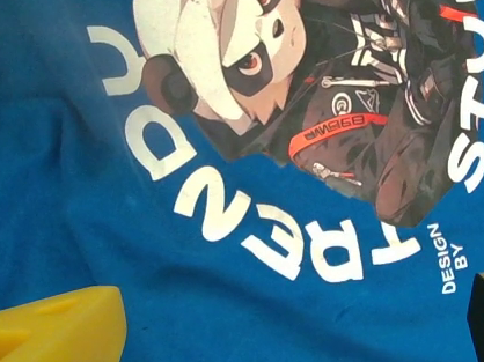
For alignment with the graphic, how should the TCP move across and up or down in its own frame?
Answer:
The move is 0.4 in to the right and 0.3 in up.
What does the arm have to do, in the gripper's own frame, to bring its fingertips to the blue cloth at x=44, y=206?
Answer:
In gripper coordinates, the offset from the fingertips to the blue cloth at x=44, y=206 is 3.6 in to the left, 1.0 in down and 2.6 in forward.
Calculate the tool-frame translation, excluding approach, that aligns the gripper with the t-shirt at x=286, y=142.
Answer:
To center the t-shirt at x=286, y=142 on the tool axis, the gripper moves 0.2 in to the left and 0.9 in down.
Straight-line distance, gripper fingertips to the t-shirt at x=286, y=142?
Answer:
I estimate 4.6 in.
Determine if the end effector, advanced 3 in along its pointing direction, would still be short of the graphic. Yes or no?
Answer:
yes
